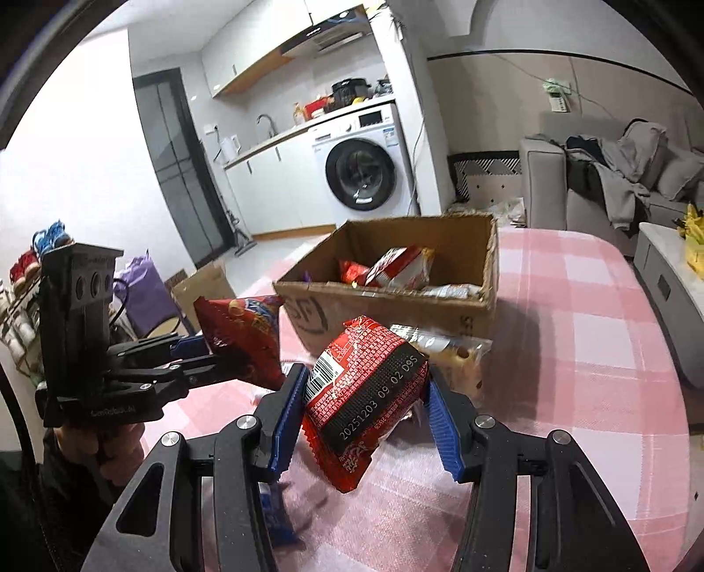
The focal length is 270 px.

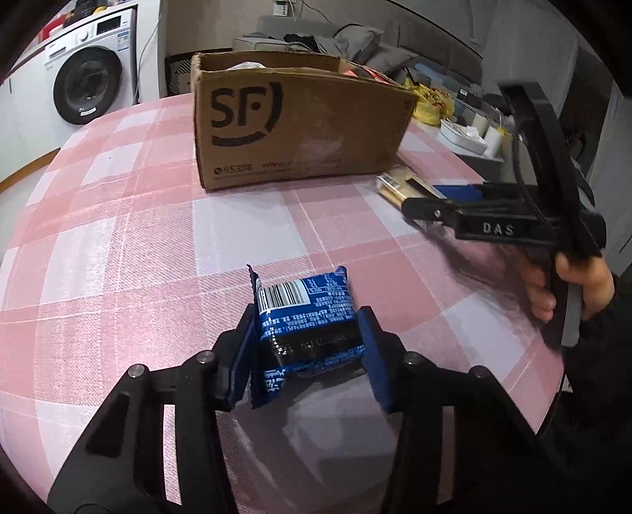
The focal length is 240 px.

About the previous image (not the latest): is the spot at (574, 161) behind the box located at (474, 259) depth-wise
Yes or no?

Yes.

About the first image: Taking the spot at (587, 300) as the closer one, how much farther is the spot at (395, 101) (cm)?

115.1 centimetres.

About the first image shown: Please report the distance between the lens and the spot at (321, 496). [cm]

19.4 centimetres.

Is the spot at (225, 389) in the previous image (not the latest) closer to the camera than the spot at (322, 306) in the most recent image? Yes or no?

No.

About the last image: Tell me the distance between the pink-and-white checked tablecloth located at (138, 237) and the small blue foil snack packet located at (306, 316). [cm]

16.5 centimetres.

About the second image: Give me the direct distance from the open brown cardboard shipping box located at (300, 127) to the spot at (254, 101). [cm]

5.0 centimetres.

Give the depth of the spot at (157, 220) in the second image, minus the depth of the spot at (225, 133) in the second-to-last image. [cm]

-207.8 centimetres.

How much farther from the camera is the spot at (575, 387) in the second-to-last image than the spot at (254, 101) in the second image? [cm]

4.5 centimetres.

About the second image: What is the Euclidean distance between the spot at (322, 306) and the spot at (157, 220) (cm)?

17.1 centimetres.

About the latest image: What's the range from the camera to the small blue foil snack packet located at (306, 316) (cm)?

10.9 centimetres.

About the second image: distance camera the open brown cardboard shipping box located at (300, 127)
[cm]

19.7 centimetres.

